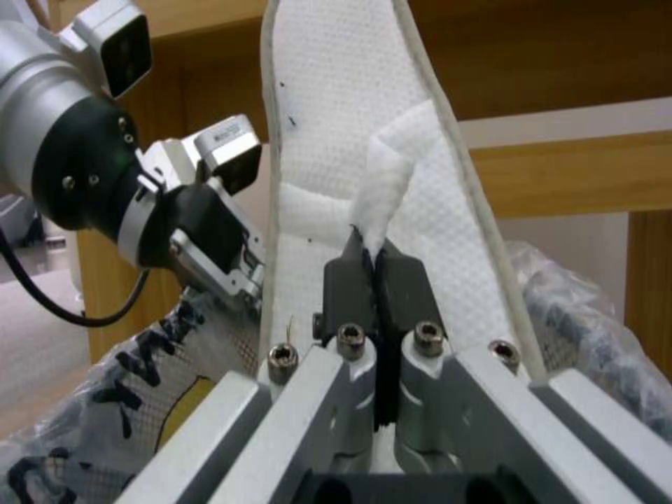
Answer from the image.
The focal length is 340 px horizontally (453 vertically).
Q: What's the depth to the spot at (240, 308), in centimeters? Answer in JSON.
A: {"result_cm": 19.9}
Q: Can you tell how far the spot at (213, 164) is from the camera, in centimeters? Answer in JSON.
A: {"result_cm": 20.7}
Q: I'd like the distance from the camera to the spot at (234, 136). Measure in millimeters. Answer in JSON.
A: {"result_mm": 219}
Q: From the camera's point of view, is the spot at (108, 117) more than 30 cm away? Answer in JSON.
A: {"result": false}
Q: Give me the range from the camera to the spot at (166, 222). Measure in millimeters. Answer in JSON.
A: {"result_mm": 189}
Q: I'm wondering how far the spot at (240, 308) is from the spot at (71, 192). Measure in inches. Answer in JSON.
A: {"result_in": 4.2}
